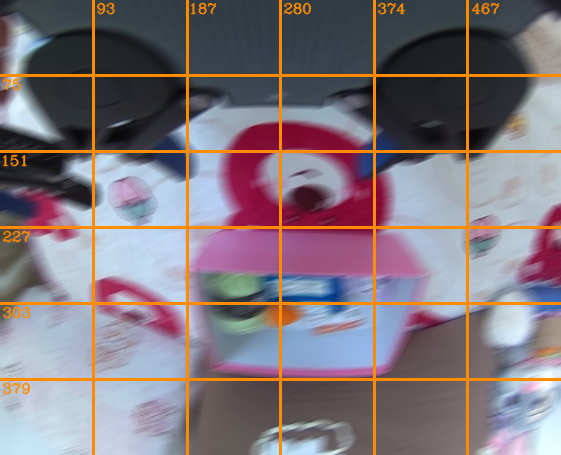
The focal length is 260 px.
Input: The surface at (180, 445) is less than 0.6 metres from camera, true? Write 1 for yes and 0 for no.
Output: 1
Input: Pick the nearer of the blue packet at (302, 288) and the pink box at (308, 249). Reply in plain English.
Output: Looks like the pink box.
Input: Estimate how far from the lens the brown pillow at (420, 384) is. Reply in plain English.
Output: It's roughly 0.367 metres from the lens.
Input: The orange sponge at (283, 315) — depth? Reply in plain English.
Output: About 0.386 metres.
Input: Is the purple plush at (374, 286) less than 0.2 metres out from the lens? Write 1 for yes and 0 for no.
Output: 0
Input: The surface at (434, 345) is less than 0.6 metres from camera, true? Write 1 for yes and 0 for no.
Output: 1
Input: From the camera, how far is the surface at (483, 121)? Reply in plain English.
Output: Around 0.055 metres.
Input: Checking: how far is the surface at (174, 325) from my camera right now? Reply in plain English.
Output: The depth is 0.502 metres.
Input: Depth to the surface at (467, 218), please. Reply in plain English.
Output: 0.340 metres or so.
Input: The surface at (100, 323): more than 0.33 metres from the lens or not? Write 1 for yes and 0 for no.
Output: 1
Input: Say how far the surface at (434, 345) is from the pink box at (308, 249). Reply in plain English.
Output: My estimate is 0.332 metres.
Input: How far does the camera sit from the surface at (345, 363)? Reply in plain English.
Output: It's roughly 0.394 metres from the lens.
